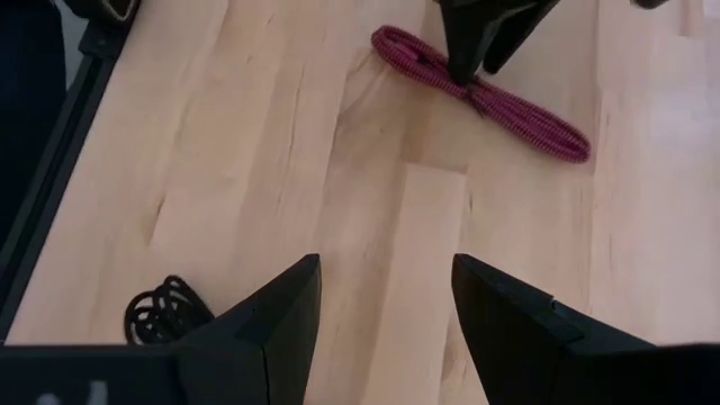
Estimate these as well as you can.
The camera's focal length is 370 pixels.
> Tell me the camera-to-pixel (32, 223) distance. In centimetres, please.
20.8 cm
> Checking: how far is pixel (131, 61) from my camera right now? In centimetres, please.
23.7 cm
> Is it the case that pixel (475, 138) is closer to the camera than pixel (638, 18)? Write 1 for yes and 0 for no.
1
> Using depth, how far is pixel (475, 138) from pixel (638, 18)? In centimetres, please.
18.5 cm
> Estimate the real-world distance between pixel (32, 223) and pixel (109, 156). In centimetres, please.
5.5 cm
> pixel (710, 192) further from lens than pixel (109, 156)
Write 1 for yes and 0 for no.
1
